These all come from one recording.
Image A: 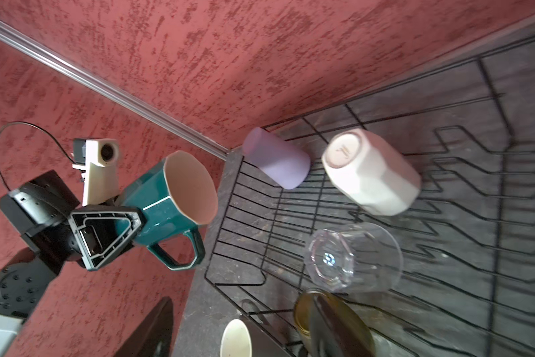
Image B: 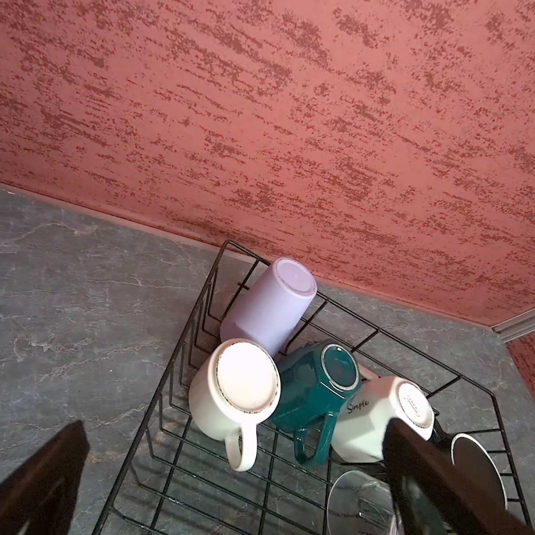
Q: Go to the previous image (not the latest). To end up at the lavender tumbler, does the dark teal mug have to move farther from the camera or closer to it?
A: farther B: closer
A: A: farther
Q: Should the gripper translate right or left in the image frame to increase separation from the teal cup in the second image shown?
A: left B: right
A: A: left
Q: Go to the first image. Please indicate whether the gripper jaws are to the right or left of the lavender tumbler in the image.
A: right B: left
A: B: left
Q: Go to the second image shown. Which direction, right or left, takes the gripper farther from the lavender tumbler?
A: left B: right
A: A: left
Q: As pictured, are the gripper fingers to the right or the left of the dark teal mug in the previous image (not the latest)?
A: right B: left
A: A: right
